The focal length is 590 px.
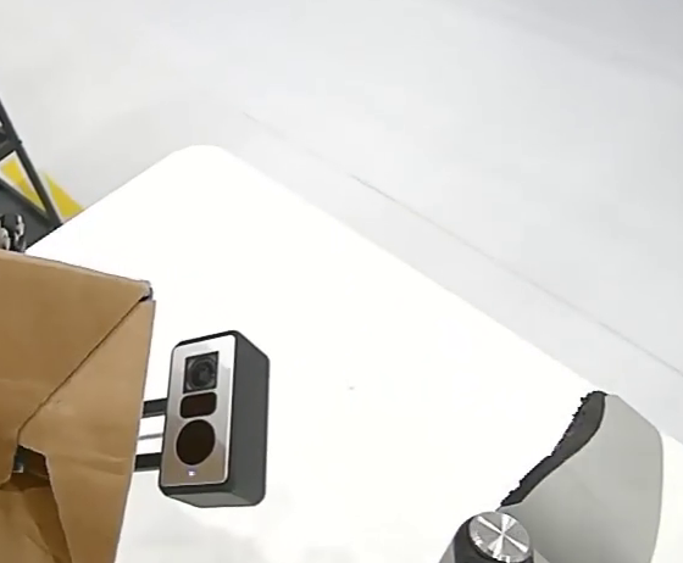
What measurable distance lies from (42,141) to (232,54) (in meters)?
0.728

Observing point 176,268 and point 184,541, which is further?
point 176,268

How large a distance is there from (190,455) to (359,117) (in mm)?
1765

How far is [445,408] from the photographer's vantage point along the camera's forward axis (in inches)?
19.79

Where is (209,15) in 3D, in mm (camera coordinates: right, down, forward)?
(-529, -992, 2313)

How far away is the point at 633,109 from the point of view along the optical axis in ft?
6.168

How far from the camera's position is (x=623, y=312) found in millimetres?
1425

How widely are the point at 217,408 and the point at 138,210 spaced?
0.511 metres

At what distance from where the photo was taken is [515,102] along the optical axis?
6.265ft

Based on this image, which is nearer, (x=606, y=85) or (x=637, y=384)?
(x=637, y=384)

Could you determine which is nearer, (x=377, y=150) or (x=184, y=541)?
(x=184, y=541)

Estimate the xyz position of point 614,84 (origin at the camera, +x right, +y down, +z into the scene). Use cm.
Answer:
(76.1, -55.1, 195.4)

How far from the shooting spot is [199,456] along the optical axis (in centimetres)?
21.1

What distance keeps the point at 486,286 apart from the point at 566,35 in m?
1.084

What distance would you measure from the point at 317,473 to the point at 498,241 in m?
1.182

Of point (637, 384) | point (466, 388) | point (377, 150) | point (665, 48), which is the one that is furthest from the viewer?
point (665, 48)

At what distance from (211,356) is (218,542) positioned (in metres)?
0.262

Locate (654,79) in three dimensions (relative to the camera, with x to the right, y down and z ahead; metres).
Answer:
(0.876, -0.564, 1.963)

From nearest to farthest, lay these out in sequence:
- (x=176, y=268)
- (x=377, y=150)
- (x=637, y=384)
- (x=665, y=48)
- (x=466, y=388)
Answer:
(x=466, y=388), (x=176, y=268), (x=637, y=384), (x=377, y=150), (x=665, y=48)

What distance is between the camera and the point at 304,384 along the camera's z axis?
518mm

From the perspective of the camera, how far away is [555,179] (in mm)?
1700

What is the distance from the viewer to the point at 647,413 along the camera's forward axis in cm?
126.5

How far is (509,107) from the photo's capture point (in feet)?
6.225
